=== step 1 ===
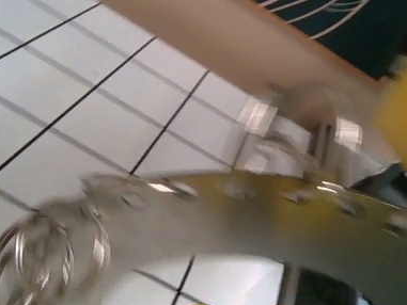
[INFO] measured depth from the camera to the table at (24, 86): 49.1 centimeters.
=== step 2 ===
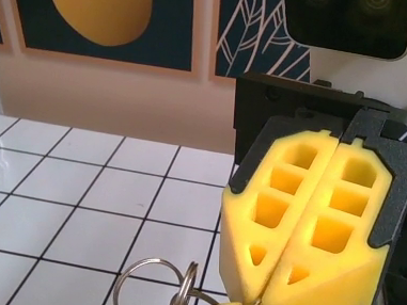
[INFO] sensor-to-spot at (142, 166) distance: 69.1 centimeters.
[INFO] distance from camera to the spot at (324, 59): 16.4 centimeters.
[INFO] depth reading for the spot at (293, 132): 14.1 centimeters.
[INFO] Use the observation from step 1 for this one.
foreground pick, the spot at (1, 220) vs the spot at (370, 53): The spot at (1, 220).
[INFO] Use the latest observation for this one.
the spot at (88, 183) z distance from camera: 65.0 centimeters.
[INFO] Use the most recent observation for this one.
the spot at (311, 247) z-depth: 11.0 centimeters.
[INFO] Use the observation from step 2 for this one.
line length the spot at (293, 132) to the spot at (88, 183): 55.2 centimeters.
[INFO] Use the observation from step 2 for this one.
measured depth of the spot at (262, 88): 16.6 centimeters.
